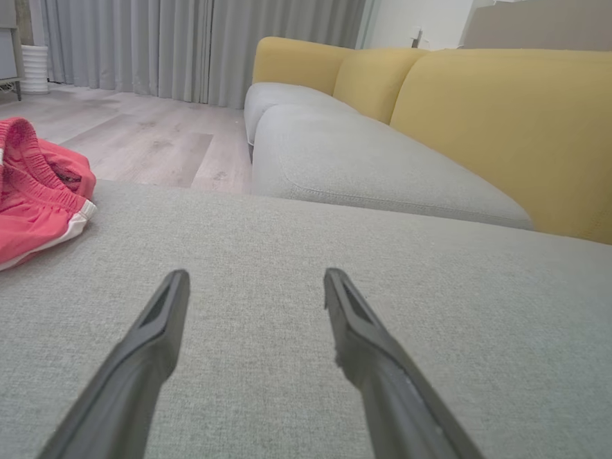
Relative to the camera, point x=283, y=297 sits at a depth of 25.2 cm.
Behind point x=544, y=385, at a greater camera distance, sits point x=606, y=37, by 86.4 cm.
From where the picture was taken, point x=563, y=80 is about 84.2 cm away.
The z-distance from the camera to point x=185, y=89 is 338.7 cm.
